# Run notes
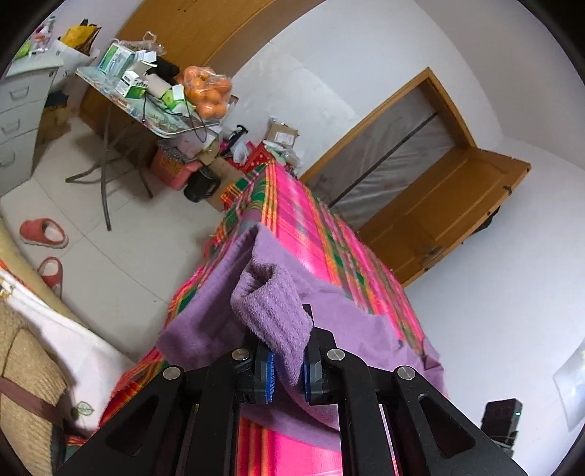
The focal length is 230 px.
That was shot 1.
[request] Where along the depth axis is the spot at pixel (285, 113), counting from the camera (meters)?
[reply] 1.46 m
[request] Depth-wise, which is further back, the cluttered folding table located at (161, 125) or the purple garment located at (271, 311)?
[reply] The cluttered folding table
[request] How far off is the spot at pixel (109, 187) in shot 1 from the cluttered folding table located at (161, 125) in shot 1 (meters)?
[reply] 0.67 m
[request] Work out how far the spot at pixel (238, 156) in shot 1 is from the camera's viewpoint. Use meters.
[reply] 1.49 m
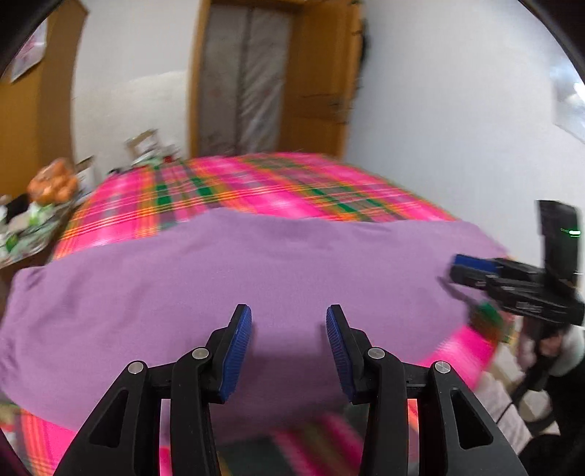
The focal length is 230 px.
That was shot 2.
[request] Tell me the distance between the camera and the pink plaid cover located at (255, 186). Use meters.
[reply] 0.41 m
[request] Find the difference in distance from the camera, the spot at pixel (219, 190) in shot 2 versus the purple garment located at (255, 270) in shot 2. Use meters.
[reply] 0.18 m
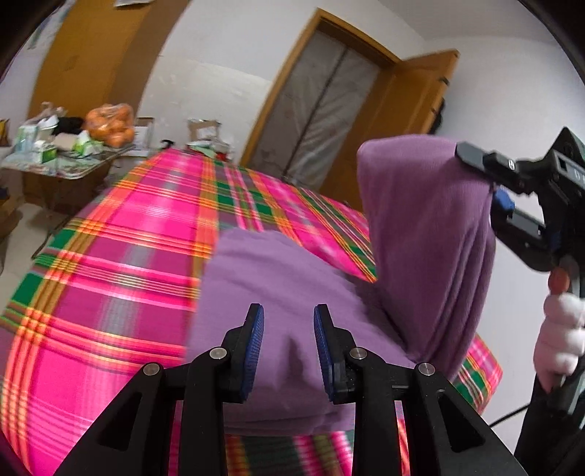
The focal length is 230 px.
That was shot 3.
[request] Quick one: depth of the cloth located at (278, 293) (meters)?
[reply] 0.19 m
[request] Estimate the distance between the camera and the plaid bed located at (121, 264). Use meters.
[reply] 0.17 m
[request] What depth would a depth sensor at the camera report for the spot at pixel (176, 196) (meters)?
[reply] 0.32 m
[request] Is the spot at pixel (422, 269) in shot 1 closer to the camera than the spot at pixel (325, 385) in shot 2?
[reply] No
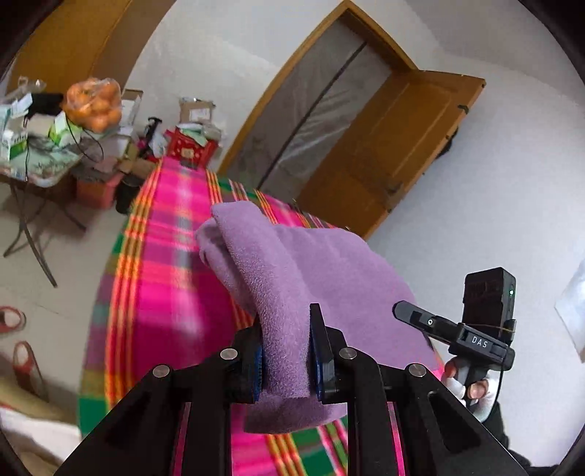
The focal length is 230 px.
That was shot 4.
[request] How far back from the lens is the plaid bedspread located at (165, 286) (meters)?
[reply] 0.23 m
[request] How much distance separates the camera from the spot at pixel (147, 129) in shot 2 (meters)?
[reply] 1.20 m
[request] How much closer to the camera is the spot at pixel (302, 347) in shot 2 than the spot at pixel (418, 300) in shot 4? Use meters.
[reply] 0.97 m
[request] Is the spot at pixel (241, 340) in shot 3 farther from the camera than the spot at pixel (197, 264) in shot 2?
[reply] No
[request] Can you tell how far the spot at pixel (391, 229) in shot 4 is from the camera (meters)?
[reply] 1.40 m
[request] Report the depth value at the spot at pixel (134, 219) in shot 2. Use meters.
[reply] 0.28 m
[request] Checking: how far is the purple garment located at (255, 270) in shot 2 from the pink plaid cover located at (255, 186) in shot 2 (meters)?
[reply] 0.25 m
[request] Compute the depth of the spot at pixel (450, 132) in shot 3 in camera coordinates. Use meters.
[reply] 1.03 m
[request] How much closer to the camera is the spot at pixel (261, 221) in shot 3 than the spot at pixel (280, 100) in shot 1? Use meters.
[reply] 1.02 m
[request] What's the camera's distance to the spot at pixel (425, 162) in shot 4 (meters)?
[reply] 1.01 m
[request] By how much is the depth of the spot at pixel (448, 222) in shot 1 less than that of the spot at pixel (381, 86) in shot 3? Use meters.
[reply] 0.23 m
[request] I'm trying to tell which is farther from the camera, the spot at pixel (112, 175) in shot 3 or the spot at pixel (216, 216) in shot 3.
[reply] The spot at pixel (112, 175) in shot 3
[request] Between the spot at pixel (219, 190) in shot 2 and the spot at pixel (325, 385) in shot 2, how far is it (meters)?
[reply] 0.36 m
